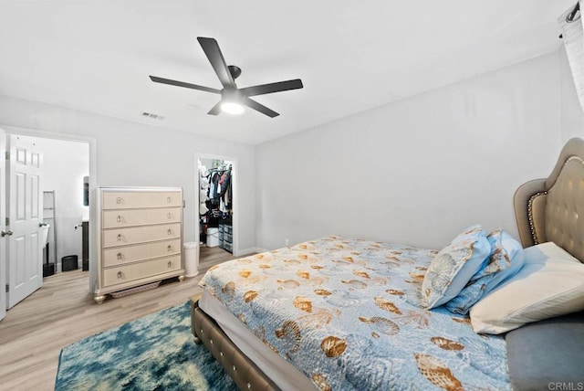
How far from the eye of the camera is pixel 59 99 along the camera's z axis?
2.39 m

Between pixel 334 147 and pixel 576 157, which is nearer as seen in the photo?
pixel 576 157

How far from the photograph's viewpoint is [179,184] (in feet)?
11.5

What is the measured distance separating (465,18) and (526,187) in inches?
52.2

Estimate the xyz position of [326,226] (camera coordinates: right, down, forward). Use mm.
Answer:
(534, 477, 3309)

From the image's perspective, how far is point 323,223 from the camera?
3344mm

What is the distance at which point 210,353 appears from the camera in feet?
5.50

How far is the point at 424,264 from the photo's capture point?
1.69 meters

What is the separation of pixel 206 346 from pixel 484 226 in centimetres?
267

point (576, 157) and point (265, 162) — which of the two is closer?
point (576, 157)

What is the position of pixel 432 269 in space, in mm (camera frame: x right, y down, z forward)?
(764, 401, 1157)

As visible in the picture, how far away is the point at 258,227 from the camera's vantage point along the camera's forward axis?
454 cm

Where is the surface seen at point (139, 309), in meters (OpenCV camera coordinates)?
(-1.69, 1.26, 2.34)

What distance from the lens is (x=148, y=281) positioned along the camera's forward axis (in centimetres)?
283

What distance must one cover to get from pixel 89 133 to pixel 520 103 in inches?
185

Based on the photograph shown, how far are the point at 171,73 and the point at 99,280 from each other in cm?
246

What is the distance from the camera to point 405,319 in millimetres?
962

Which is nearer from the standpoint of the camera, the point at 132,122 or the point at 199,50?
the point at 199,50

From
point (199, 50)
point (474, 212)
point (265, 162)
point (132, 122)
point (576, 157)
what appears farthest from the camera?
point (265, 162)

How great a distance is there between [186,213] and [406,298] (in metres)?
3.43

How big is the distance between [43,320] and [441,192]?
169 inches

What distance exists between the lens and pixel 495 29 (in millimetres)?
1517

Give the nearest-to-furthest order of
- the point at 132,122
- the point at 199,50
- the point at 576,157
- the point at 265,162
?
the point at 576,157, the point at 199,50, the point at 132,122, the point at 265,162
